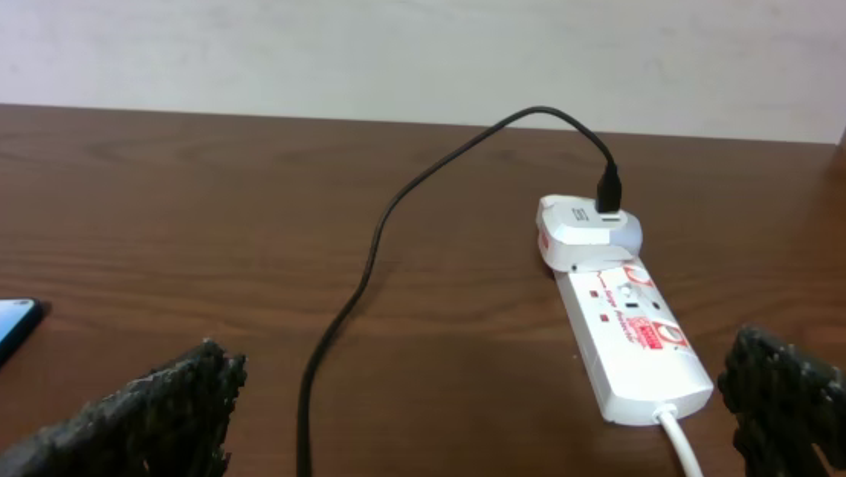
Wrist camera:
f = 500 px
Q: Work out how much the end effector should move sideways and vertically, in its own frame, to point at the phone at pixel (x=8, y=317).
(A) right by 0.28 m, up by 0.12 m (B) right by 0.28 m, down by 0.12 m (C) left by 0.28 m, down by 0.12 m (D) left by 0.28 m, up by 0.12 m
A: C
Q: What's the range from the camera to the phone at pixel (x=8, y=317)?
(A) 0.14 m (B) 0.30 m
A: B
